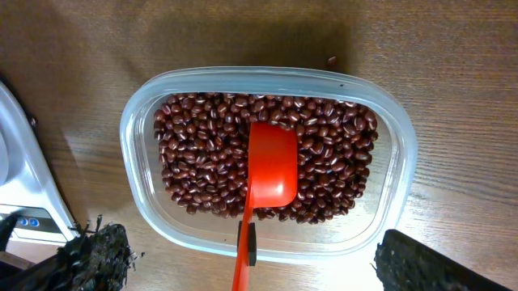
Q: In this gripper-camera view, which is farther from the fingertips: the bowl at x=301, y=250 or the scale at x=29, y=193?
A: The scale
Q: Would a straight approach by the gripper miss the scoop at x=272, y=144 by more than 3cm? (Y/N)
A: N
Q: Hey, if I nudge the gripper 9cm forward, are the fingertips going to end up past the scoop at x=272, y=144? (Y/N)
A: Y
